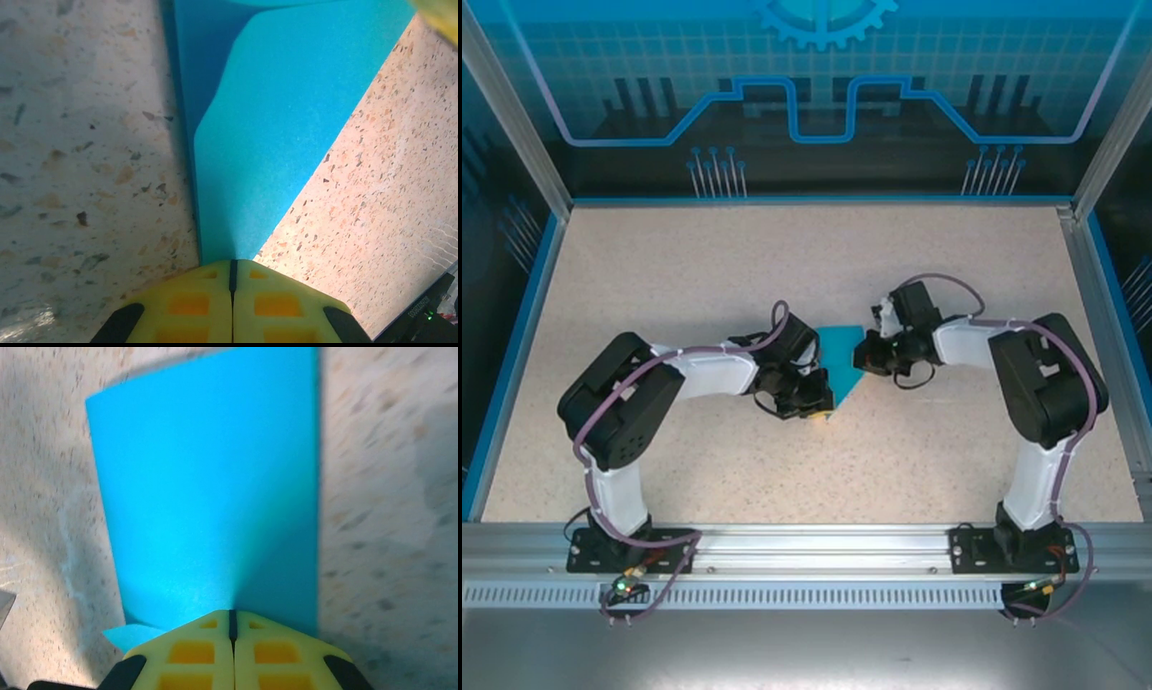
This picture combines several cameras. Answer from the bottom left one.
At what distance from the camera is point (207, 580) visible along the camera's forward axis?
0.099 meters

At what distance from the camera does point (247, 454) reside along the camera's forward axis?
79 millimetres

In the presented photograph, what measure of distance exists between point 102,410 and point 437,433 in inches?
4.58

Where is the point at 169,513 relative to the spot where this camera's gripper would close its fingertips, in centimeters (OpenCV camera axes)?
(-2.4, -3.8, 1.2)

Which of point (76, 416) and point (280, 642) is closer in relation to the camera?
point (280, 642)

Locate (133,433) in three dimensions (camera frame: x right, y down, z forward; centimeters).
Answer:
(-3.7, -3.4, 10.6)

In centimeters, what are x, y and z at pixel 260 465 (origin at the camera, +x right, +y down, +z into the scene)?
(0.8, -1.5, 7.7)

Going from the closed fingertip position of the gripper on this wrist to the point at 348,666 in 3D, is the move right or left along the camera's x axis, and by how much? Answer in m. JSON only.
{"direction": "right", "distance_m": 0.023}

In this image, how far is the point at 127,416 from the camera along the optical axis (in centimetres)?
10.6

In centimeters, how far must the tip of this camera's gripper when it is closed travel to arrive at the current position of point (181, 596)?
2.6

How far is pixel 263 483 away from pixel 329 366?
32 mm

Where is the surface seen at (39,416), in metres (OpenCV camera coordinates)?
(-0.117, -0.065, 0.171)

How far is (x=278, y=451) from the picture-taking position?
7.3 centimetres

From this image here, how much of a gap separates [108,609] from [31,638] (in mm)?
193

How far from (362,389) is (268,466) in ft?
0.091

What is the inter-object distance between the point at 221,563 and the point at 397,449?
0.060m

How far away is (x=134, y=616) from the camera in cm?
13.6

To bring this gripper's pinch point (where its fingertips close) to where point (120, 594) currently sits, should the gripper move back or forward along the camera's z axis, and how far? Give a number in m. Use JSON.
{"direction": "forward", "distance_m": 0.048}

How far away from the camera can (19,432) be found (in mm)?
199

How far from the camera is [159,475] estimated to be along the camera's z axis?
0.338 feet

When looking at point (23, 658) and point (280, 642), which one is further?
point (23, 658)

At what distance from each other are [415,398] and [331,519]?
0.030 meters

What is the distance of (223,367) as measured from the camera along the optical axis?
0.078 metres

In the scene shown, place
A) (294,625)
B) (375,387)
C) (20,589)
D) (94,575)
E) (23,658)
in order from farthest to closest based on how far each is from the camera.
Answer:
(23,658) > (20,589) > (94,575) > (294,625) > (375,387)

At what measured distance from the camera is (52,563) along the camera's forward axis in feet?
0.662

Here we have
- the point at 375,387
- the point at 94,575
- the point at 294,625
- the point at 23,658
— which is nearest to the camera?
the point at 375,387

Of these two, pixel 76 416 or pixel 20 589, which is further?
pixel 20 589
